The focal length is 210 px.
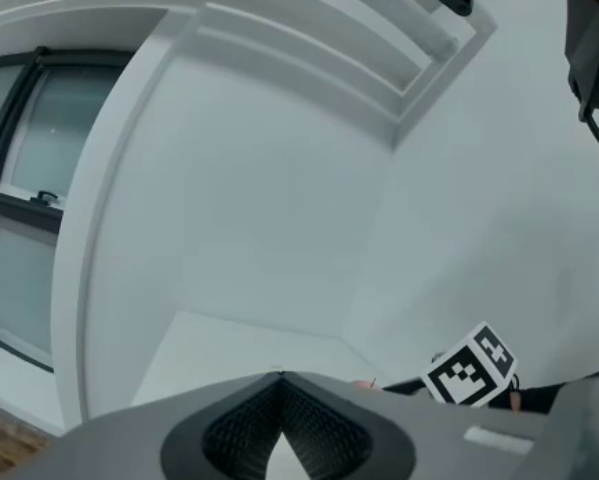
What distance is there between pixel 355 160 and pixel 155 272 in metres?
0.810

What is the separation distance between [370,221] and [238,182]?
0.521 metres

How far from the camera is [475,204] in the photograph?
48.1 centimetres

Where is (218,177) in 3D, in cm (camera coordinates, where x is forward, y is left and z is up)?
(62.5, 24.9, 20.2)

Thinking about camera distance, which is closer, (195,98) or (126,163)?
(126,163)

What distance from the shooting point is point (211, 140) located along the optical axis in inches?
24.29

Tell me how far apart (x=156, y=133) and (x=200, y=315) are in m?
0.603

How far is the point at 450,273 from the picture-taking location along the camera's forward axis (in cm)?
48.7

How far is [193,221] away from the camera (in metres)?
0.600

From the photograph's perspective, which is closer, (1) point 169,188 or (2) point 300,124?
(1) point 169,188

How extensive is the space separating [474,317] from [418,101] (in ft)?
2.963

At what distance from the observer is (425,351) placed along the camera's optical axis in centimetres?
45.7

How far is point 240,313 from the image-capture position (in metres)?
0.645

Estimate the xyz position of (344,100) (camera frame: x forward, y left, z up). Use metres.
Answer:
(0.783, -0.183, 0.571)

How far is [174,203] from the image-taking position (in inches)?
22.81

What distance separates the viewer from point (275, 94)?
2.254 ft

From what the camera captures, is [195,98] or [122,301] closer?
[122,301]

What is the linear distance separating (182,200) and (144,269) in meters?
0.247

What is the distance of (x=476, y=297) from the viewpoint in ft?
1.315

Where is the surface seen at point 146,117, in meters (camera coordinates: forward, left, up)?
(0.545, 0.478, 0.416)

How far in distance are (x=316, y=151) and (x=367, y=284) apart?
1.728ft
